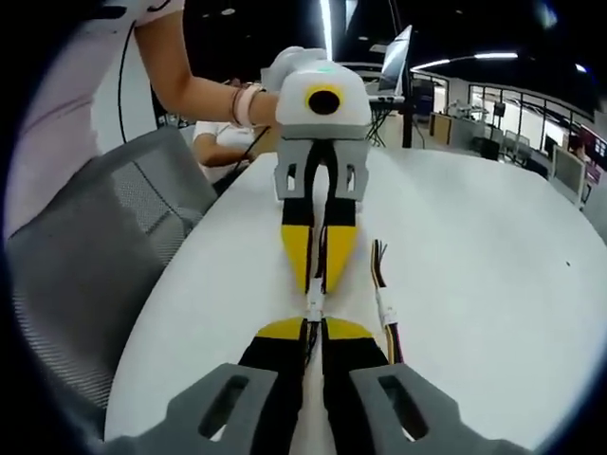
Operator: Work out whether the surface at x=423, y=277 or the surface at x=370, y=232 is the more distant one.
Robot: surface at x=370, y=232
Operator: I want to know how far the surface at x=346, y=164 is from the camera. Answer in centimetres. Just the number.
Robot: 15.6
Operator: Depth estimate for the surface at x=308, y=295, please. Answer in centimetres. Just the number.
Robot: 13.9
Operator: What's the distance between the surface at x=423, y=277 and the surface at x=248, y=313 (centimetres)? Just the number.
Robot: 15.9
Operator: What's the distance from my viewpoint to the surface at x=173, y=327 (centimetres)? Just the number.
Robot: 13.6
